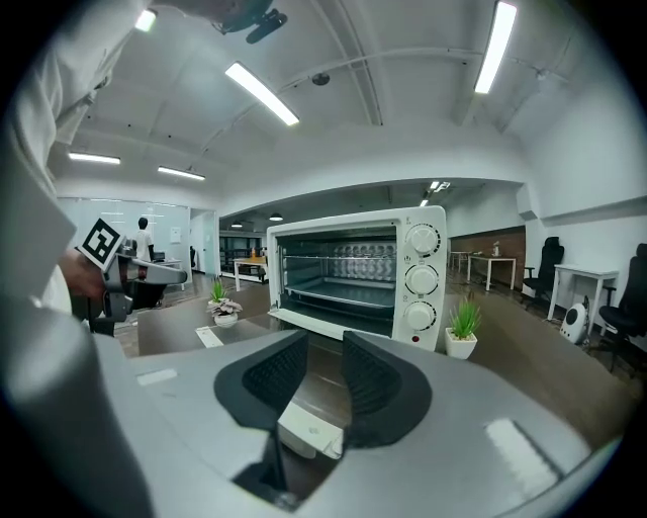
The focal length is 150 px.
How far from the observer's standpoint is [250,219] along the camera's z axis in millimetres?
4377

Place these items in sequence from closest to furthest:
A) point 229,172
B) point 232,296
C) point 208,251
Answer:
point 232,296, point 229,172, point 208,251

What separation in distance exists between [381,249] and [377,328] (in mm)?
278

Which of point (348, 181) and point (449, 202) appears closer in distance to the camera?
point (348, 181)

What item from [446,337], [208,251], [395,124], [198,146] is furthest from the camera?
[208,251]

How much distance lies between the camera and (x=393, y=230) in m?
0.270

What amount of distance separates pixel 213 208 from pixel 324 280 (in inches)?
196.88

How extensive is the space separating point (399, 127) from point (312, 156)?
1601mm

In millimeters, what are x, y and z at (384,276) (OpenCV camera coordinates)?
(202, 68, 493)

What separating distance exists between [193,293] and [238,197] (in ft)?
8.565

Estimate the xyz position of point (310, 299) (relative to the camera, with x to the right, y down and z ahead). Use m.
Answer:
(-0.041, 0.130, 0.446)

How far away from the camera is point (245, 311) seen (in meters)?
0.447

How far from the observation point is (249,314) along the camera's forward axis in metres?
0.425

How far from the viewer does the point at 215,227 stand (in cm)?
406.8

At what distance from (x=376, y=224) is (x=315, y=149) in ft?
9.864

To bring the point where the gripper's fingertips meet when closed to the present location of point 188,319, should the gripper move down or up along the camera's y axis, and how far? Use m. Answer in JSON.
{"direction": "down", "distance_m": 0.136}

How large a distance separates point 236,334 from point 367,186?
263.6cm

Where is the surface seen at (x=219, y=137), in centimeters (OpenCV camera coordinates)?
(-208.2, -237.9, 221.7)

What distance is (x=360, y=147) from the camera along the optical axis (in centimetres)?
221.1

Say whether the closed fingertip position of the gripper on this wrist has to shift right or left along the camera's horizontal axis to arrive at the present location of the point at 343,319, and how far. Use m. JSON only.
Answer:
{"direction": "right", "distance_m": 0.053}

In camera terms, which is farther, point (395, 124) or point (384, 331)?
point (395, 124)

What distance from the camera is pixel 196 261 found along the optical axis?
487.3 centimetres

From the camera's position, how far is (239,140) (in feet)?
8.374

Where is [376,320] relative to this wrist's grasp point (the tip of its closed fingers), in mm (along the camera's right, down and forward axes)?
(130, 97, 230)

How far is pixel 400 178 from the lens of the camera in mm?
2049

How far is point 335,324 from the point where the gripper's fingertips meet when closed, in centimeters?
25.6

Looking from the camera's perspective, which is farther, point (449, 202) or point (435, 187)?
point (449, 202)
